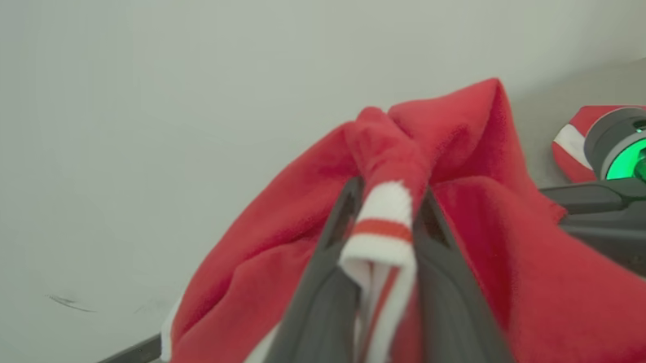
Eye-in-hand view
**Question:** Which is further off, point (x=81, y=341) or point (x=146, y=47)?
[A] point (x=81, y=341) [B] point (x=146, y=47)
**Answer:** [A]

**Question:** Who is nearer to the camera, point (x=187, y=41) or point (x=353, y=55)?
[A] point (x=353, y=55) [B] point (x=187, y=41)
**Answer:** [B]

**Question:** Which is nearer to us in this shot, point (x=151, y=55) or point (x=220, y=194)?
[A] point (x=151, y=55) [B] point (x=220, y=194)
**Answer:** [A]

